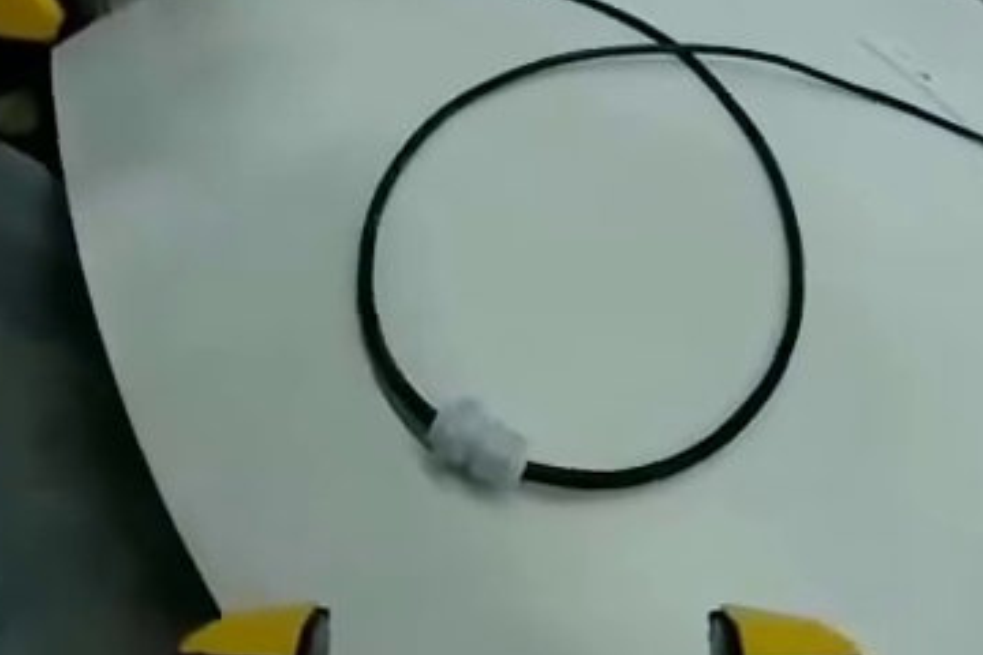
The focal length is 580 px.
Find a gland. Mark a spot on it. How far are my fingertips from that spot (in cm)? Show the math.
Where the fingertips would meet: at (543, 624), depth ≈ 12.5 cm
Gland: at (476, 440), depth ≈ 18.1 cm
Forward = object depth - fingertip depth = 18.1 - 12.5 = 5.6 cm
Right of the fingertips ≈ -2.0 cm
Down from the fingertips ≈ -3.7 cm
Straight-line distance = √(forward² + right² + down²) = √(5.6² + (-2.0)² + (-3.7)²) = 7.0 cm
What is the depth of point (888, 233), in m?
0.265
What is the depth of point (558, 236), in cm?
24.3
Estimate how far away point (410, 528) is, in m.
0.181
